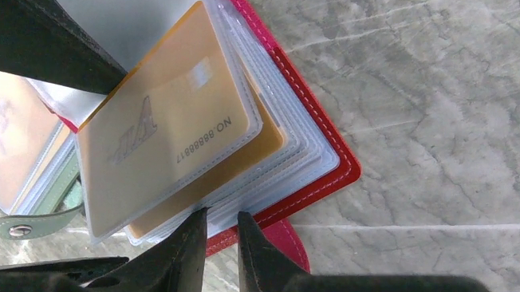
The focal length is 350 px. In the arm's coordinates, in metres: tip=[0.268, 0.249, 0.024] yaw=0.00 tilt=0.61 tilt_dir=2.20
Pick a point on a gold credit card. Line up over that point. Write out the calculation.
Gold credit card: at (176, 118)
Where the gripper would land: (220, 218)
Error right in the picture ~ -0.007 m
Error up in the picture ~ 0.047 m
Picture right, in the arm's axes = (cos(yaw), sin(yaw)) = (cos(0.00), sin(0.00)) = (1.000, 0.000)
Picture up, in the arm's axes = (-sin(yaw), cos(yaw)) = (0.000, 1.000)
Move = error right * picture right + error up * picture up = -0.007 * (1.000, 0.000) + 0.047 * (0.000, 1.000) = (-0.007, 0.047) m
Goal = tip + move = (0.268, 0.249) + (-0.007, 0.047) = (0.261, 0.296) m
Length of the move = sqrt((-0.007)**2 + 0.047**2) = 0.048 m
Lined up before the move (within 0.02 m)? 0.048 >= 0.02, so no
